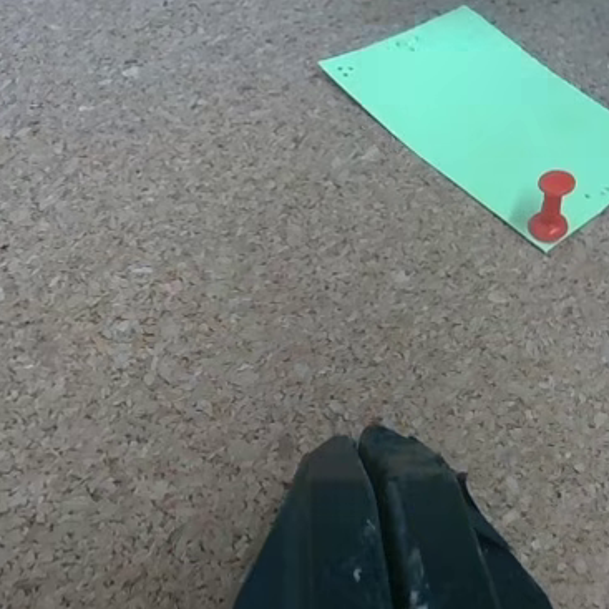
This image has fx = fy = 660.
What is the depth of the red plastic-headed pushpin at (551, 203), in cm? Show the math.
Real size ≈ 1.5 cm
Opposite edges: (546, 243), (556, 169)
Size in the image = √((556 - 546)² + (243 - 169)²) = 75 px
Distance = focal length × real size / size in the image = 660 × 1.5 / 75 = 13.2 cm
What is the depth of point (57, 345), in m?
0.113
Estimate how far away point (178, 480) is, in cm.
10.3
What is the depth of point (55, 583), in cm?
9.4
